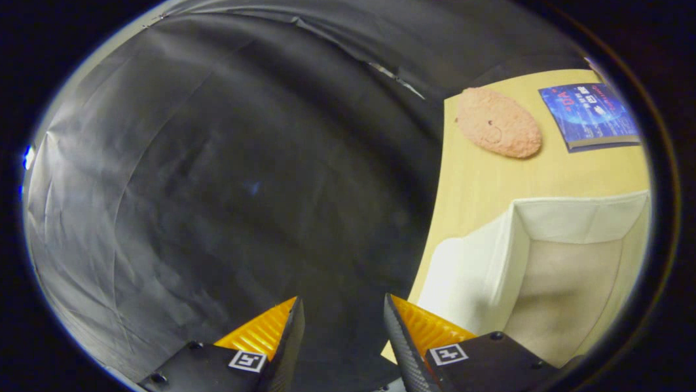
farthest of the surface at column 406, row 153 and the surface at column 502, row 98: the surface at column 406, row 153
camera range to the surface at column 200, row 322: 28 cm
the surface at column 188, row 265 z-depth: 30 cm
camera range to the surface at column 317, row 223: 45 cm
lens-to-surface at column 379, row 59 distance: 54 cm
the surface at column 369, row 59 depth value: 54 cm
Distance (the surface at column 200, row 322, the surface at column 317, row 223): 36 cm
